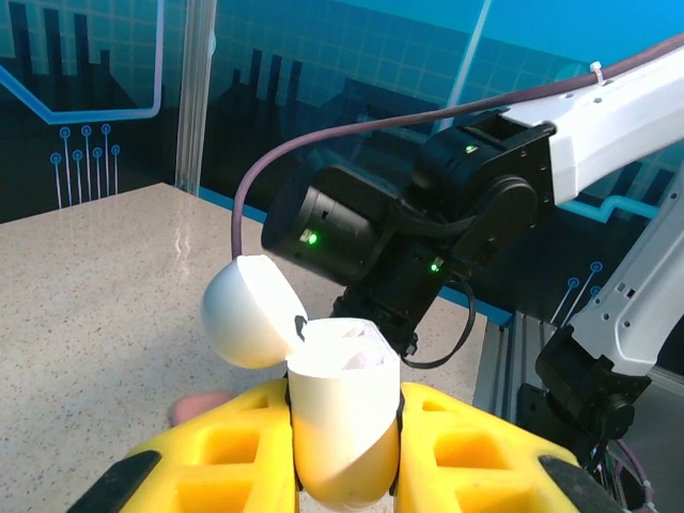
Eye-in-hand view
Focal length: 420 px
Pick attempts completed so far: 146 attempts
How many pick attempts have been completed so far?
146 attempts
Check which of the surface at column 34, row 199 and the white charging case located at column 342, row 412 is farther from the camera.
The surface at column 34, row 199.
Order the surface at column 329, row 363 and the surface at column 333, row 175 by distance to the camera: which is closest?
The surface at column 329, row 363.
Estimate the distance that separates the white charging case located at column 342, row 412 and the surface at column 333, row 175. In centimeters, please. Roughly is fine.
Roughly 17 centimetres.
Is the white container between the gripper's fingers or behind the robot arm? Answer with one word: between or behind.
Between
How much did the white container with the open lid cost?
Can't tell from the photo.
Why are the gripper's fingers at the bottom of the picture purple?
They're yellow, not purple.
